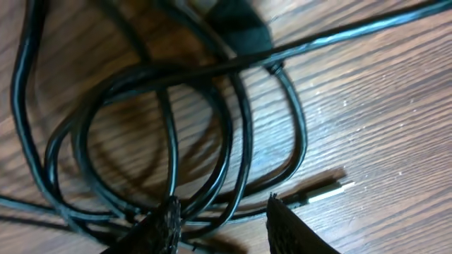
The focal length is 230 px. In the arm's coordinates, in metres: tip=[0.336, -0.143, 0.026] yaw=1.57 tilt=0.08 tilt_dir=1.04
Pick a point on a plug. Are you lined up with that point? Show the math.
Plug: at (324, 195)
Spot straight below the gripper: (221, 166)
Offset right in the picture ≈ 0.064 m
Offset up in the picture ≈ -0.028 m
Picture right, in the arm's axes = (cos(yaw), sin(yaw)) = (cos(1.57), sin(1.57)) = (0.001, 1.000)
Picture up, in the arm's axes = (-sin(yaw), cos(yaw)) = (-1.000, 0.001)
Move = offset right × picture right + offset up × picture up = 0.064 × (0.001, 1.000) + (-0.028) × (-1.000, 0.001) = (0.028, 0.064) m
New position = tip + move = (0.336, -0.143) + (0.028, 0.064) = (0.364, -0.079) m
Length of the move = √(0.028² + 0.064²) = 0.070 m
Lined up (within 0.02 m)? 0.070 ≥ 0.02, so no
